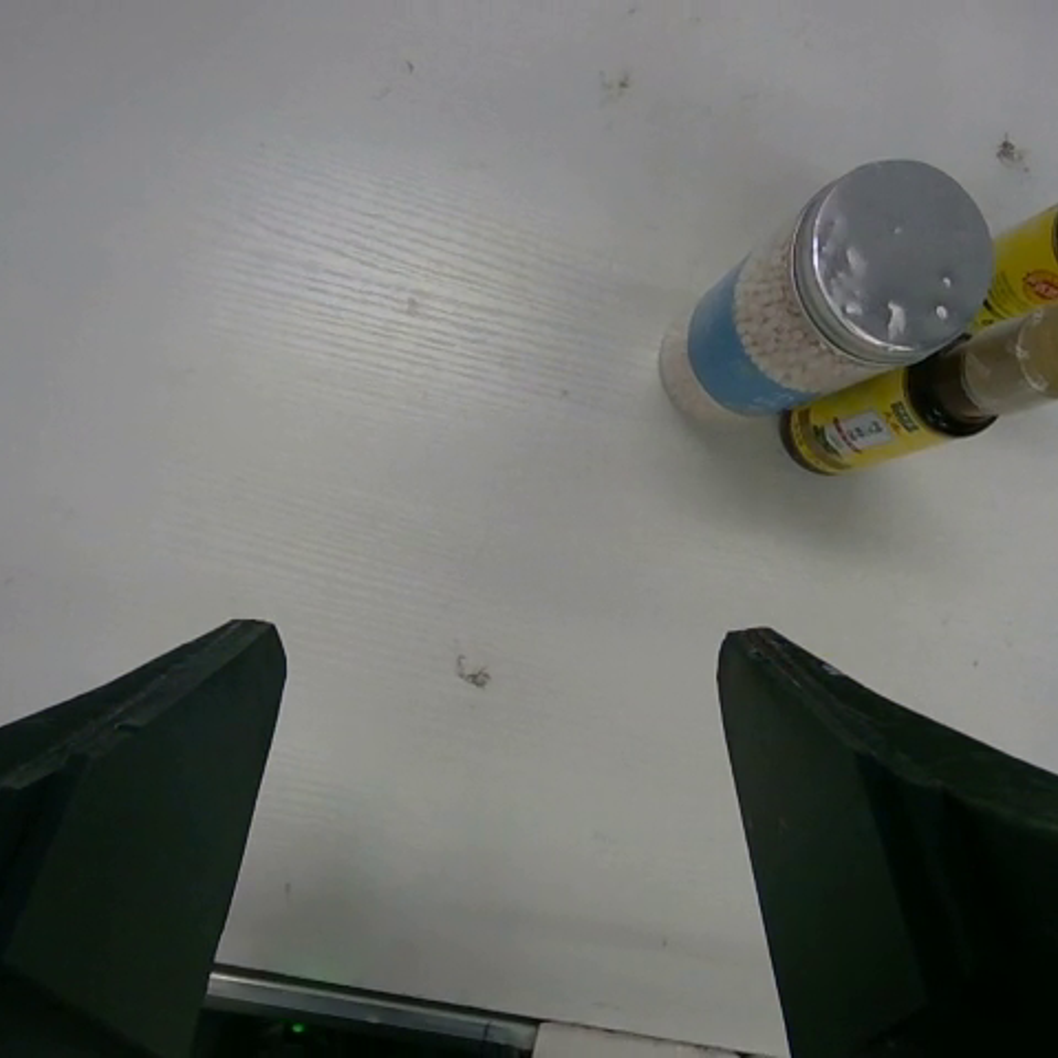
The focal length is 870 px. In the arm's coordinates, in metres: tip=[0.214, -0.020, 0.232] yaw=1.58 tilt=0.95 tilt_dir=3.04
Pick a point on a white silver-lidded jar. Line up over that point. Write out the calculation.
White silver-lidded jar: at (836, 298)
Spot straight below the gripper: (436, 614)
Offset right in the picture ≈ 0.102 m
Offset up in the picture ≈ 0.090 m
Picture right, in the arm's axes = (cos(yaw), sin(yaw)) = (cos(1.58), sin(1.58)) = (-0.009, 1.000)
Picture up, in the arm's axes = (-sin(yaw), cos(yaw)) = (-1.000, -0.009)
Move = offset right × picture right + offset up × picture up = 0.102 × (-0.009, 1.000) + 0.090 × (-1.000, -0.009) = (-0.091, 0.101) m
Goal = tip + move = (0.214, -0.020) + (-0.091, 0.101) = (0.123, 0.081) m
Length of the move = √((-0.091)² + 0.101²) = 0.136 m
Lined up to begin with (within 0.02 m)? 0.136 ≥ 0.02, so no
